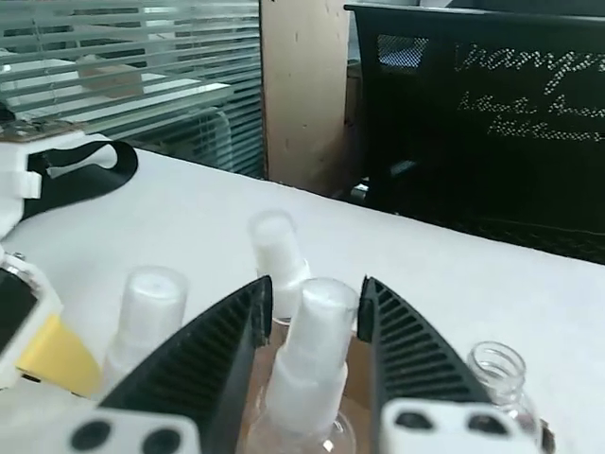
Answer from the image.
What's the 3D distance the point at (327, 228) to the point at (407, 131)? Approximately 28.0 cm.
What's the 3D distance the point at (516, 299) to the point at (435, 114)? Approximately 33.8 cm.
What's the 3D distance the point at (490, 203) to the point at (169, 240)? Approximately 49.2 cm.
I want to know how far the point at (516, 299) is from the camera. 39.3 cm.
